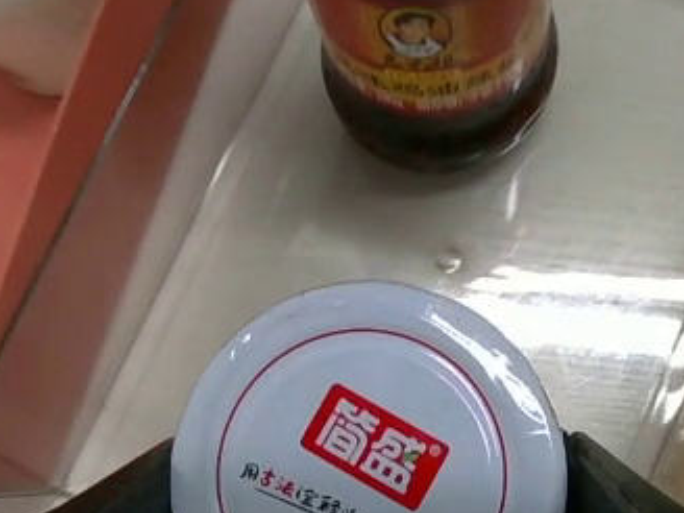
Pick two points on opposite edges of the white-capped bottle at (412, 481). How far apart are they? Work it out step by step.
Actual span: about 6.0 cm
Edge pixels: (172, 481), (566, 481)
Span in pixels = 566 - 172 = 394 px
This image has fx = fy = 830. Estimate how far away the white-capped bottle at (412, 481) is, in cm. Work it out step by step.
Depth = focal length * actual span / span in pixels = 830 * 6.0 / 394 = 12.6 cm
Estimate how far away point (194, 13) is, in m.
0.235
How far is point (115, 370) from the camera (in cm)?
24.5
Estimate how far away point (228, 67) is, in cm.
25.7
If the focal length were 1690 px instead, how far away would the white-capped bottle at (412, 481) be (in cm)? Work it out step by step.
Depth = focal length * actual span / span in pixels = 1690 * 6.0 / 394 = 25.7 cm
